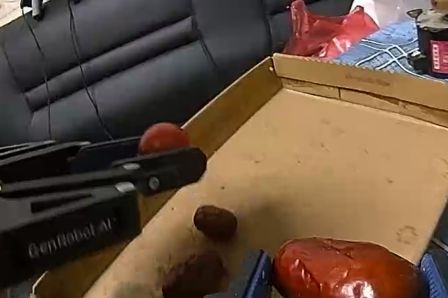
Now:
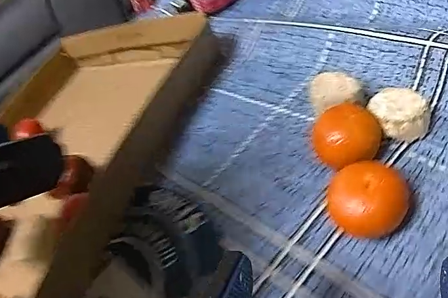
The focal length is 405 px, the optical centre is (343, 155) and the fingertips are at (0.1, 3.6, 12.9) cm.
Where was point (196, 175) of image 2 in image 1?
out of view
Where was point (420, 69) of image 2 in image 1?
out of view
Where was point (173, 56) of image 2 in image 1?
[422, 116]
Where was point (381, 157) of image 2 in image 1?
out of view
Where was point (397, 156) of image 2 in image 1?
out of view
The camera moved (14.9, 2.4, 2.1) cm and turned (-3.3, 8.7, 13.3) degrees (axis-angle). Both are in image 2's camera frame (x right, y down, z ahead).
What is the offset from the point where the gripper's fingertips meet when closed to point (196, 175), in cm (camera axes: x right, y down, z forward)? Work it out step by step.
In image 1: out of view, so can't triangulate
Estimated depth ≈ 22.3 cm
Right of the camera ≈ -8.5 cm
Down from the camera ≈ 1.1 cm
From the fingertips = (right, down, depth) − fingertips = (-8.5, 1.1, 22.3) − (0.1, 3.6, 12.9) = (-8.6, -2.5, 9.4) cm
Would the fingertips close on that exact spot? no
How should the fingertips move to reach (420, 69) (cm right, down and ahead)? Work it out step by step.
In image 1: out of view, so can't triangulate
Estimated depth ≈ 22.6 cm
Right of the camera = (x − centre x) × depth / focal length = (420 − 343) × 22.6 / 405 = 4.3 cm
Down from the camera = (y − centre y) × depth / focal length = (69 − 155) × 22.6 / 405 = -4.8 cm
From the fingertips = (right, down, depth) − fingertips = (4.3, -4.8, 22.6) − (0.1, 3.6, 12.9) = (4.2, -8.4, 9.7) cm
Would the fingertips close on that exact spot? no
